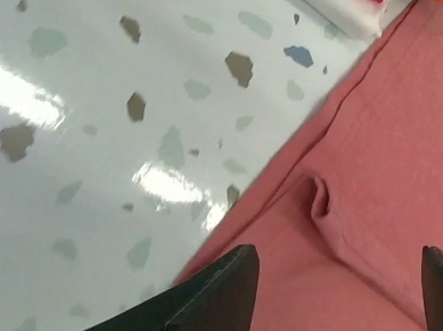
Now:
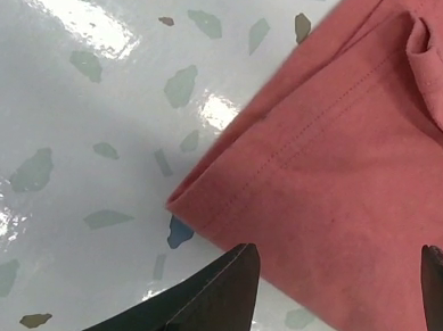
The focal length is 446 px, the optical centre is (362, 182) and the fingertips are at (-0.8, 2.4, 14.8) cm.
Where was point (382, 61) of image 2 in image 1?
[296, 213]
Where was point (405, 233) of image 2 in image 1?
out of view
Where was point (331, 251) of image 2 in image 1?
out of view
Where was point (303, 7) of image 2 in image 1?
[233, 180]
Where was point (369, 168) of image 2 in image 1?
[290, 296]
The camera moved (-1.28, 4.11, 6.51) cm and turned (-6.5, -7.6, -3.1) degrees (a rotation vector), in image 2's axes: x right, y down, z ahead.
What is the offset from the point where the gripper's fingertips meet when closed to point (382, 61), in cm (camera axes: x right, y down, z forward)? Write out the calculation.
Match in image 1: (296, 213)
Lens distortion: small
With the camera's turn undone = (296, 213) rotated by (6.5, 7.6, 3.1) degrees = (356, 160)
Disparity in y = 160 − 61 = 99 px
Pixels from centre = 160 − 182 = -22 px
Depth = (focal length × move down − pixels from centre × move ahead) / disparity = (446 × 4.11 − (-22) × 6.51) / 99 = (1833.06 − (-143.22)) / 99 = 1976.28 / 99 = 20.0 cm
Right of the camera = (x − centre x) × depth / focal length = (382 − 362) × 20.0 / 446 = 0.9 cm
Down from the camera = (y − centre y) × depth / focal length = (61 − 182) × 20.0 / 446 = -5.4 cm
Offset = (right, down, depth) − fingertips = (0.9, -5.4, 20.0) − (-0.8, 2.4, 14.8) = (1.7, -7.8, 5.2) cm
Would closing now pinch that exact spot? no
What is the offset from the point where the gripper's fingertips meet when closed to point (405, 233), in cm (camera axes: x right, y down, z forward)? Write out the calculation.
Match in image 1: out of view, so can't triangulate
Estimated depth ≈ 22.3 cm
Right of the camera = (x − centre x) × depth / focal length = (405 − 362) × 22.3 / 446 = 2.1 cm
Down from the camera = (y − centre y) × depth / focal length = (233 − 182) × 22.3 / 446 = 2.5 cm
Offset = (right, down, depth) − fingertips = (2.1, 2.5, 22.3) − (-0.8, 2.4, 14.8) = (2.9, 0.1, 7.5) cm
Would closing now pinch that exact spot? no
